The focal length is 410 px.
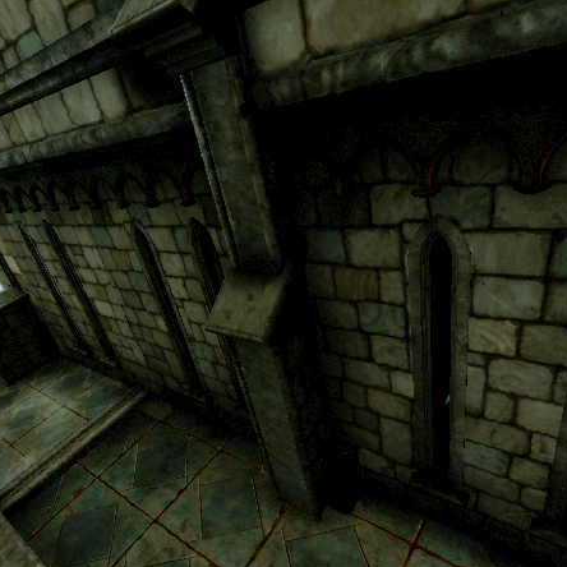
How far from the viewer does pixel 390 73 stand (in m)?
2.23

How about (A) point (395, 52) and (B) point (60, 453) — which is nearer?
(A) point (395, 52)

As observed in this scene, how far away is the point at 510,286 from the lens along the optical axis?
2.64 metres

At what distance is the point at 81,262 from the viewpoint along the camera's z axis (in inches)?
226

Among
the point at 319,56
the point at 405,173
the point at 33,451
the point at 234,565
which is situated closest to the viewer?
the point at 319,56

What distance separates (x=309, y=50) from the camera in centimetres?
243

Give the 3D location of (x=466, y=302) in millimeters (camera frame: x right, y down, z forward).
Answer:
(1191, 141, 2816)

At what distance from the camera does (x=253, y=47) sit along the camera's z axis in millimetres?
2590

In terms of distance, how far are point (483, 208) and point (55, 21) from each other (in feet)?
11.7

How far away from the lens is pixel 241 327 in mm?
3166

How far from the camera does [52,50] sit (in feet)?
11.1

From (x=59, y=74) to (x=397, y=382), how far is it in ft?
12.9

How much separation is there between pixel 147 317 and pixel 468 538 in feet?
14.4

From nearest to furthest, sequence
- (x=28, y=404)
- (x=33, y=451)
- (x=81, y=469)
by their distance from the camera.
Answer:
(x=81, y=469) < (x=33, y=451) < (x=28, y=404)

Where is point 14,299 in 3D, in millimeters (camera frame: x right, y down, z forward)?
(-5346, 328, 7655)

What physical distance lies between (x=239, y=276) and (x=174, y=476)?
322cm

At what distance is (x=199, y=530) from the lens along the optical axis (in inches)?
168

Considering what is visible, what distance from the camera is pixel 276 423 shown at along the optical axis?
3758 mm

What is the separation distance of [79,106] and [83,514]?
468cm

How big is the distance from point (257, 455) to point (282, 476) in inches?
40.2

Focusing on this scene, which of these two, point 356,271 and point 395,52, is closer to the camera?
point 395,52

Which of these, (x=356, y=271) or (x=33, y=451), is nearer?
(x=356, y=271)

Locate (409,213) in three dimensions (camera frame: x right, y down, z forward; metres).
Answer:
(0.79, -0.43, 2.77)
